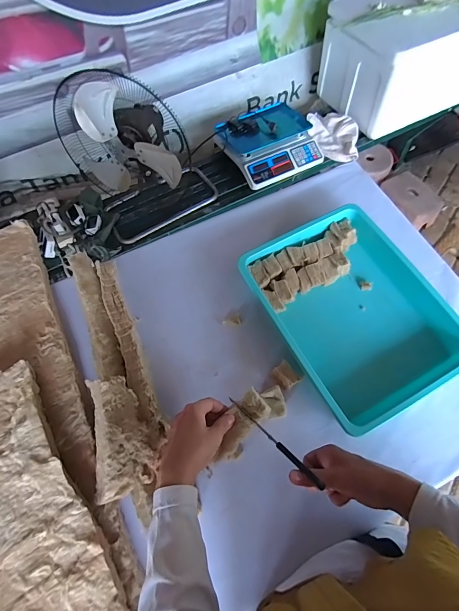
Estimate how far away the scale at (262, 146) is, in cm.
131.4
